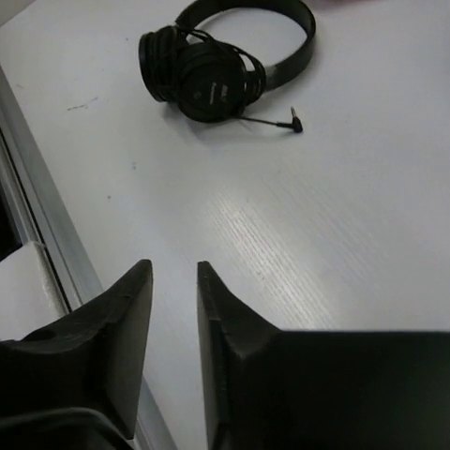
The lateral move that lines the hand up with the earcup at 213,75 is 0.026 m right.
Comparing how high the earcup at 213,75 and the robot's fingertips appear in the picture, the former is higher.
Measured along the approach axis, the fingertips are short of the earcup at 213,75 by 0.214 m.
